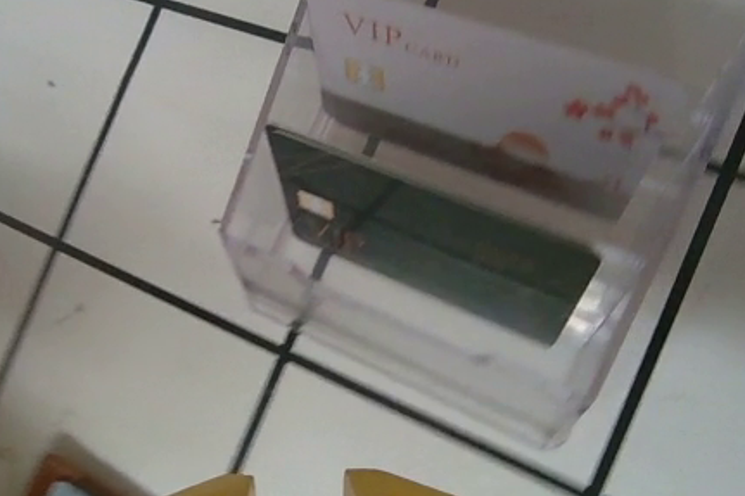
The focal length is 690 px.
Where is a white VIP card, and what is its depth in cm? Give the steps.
Pixel: (574, 113)
Edge pixels: (310, 23), (659, 141)
Size in the image = sqrt((659 - 310)^2 + (141 - 23)^2) = 368 px
True size: about 9.0 cm
Distance from the camera = focal length * true size / size in the image = 690 * 9.0 / 368 = 16.9 cm
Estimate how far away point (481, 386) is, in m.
0.20
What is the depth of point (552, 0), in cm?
21.4
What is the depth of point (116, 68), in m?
0.26
